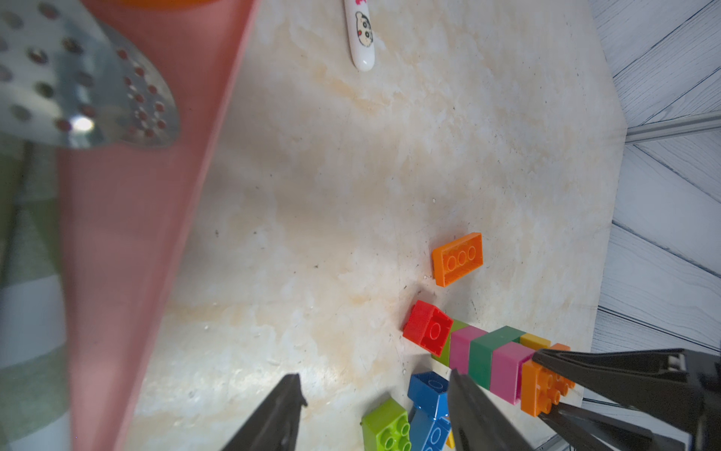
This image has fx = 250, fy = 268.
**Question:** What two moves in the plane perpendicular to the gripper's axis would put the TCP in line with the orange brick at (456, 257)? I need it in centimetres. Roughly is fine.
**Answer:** Right by 8 centimetres, down by 3 centimetres.

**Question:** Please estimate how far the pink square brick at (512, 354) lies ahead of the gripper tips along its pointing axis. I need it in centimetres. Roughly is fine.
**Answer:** 7 centimetres.

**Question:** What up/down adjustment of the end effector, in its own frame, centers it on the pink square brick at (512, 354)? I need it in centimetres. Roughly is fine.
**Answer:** Down by 7 centimetres.

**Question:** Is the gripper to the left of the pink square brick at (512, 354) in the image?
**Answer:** Yep.

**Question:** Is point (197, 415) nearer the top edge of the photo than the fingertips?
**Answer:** Nope.

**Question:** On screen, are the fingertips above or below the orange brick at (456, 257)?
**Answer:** Below.

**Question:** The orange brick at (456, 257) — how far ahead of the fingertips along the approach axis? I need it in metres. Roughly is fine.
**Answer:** 0.14 metres.

